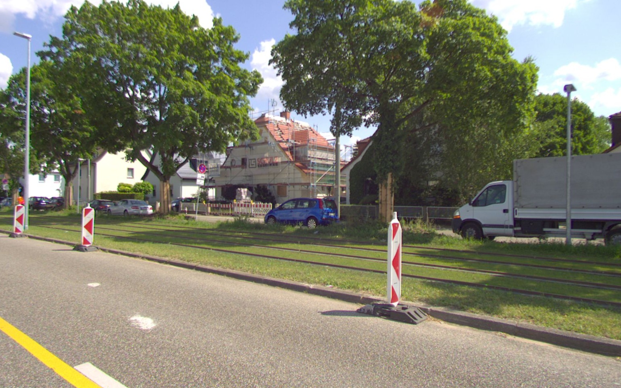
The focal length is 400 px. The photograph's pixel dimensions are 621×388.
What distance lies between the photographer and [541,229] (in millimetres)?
13108

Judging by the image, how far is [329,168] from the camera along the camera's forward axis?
135 ft

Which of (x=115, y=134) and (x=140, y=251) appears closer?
(x=140, y=251)

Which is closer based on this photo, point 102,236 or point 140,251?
point 140,251

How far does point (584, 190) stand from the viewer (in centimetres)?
1247

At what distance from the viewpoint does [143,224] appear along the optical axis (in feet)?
77.6

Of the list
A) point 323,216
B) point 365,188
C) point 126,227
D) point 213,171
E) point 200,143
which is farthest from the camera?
point 213,171

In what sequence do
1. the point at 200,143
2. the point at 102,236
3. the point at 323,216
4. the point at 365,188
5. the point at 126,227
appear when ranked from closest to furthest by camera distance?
the point at 102,236
the point at 323,216
the point at 126,227
the point at 200,143
the point at 365,188

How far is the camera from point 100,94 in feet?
75.7

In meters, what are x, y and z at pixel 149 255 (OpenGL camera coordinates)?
(-4.01, -1.50, -9.92)

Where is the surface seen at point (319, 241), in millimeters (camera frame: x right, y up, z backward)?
(329, -1648, -14682)

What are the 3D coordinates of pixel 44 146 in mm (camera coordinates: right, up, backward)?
(-25061, 4356, -36857)

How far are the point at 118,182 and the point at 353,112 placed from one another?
2010 inches

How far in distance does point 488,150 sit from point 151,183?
44643 millimetres

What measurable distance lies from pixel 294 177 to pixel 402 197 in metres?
13.6

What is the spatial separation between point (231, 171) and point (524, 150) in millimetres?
29208

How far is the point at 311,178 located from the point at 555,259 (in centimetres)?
2795

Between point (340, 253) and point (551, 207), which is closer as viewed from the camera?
point (340, 253)

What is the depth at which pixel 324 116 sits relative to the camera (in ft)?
63.6

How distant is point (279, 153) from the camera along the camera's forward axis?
123 feet

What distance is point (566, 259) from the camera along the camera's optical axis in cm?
1020

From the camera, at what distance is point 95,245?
11.8 metres

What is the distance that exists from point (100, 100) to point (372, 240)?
1913 cm
